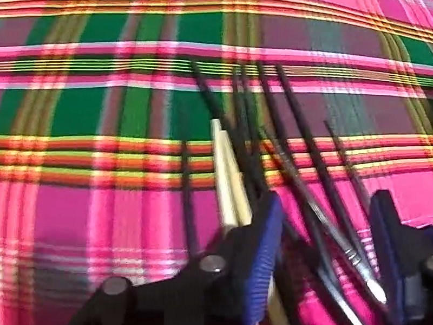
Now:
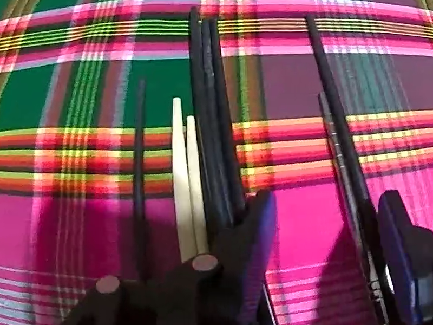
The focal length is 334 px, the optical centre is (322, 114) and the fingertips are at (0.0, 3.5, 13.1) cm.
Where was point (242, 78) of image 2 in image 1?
[258, 109]
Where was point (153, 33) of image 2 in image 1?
[189, 70]
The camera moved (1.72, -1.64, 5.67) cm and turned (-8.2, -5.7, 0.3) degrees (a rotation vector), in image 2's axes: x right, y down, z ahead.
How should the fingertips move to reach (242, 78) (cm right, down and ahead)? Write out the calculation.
Match in image 1: (258, 109)
Lens distortion: small
With the camera's turn undone = (258, 109) rotated by (8.2, 5.7, -0.3) degrees = (291, 61)
Parallax in x = 291 - 242 = 49 px
Pixels from centre = 291 - 322 = -31 px
Depth = (focal length · move right - pixels from centre · move ahead) / parallax = (334 · 1.72 - (-31) · 5.67) / 49 = (574.48 - (-175.77)) / 49 = 750.25 / 49 = 15.3 cm
Right of the camera = (x - centre x) · depth / focal length = (242 - 322) · 15.3 / 334 = -3.7 cm
Down from the camera = (y - centre y) · depth / focal length = (78 - 114) · 15.3 / 334 = -1.6 cm
Offset = (right, down, depth) - fingertips = (-3.7, -1.6, 15.3) - (0.0, 3.5, 13.1) = (-3.7, -5.1, 2.2) cm
Between the fingers? no
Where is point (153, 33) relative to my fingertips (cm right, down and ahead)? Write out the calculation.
Match in image 1: (189, 70)
Lens distortion: too large to triangulate
Estimated depth ≈ 14.8 cm
Right of the camera ≈ -8.4 cm
Down from the camera ≈ -4.0 cm
Offset = (right, down, depth) - fingertips = (-8.4, -4.0, 14.8) - (0.0, 3.5, 13.1) = (-8.4, -7.5, 1.7) cm
Between the fingers? no
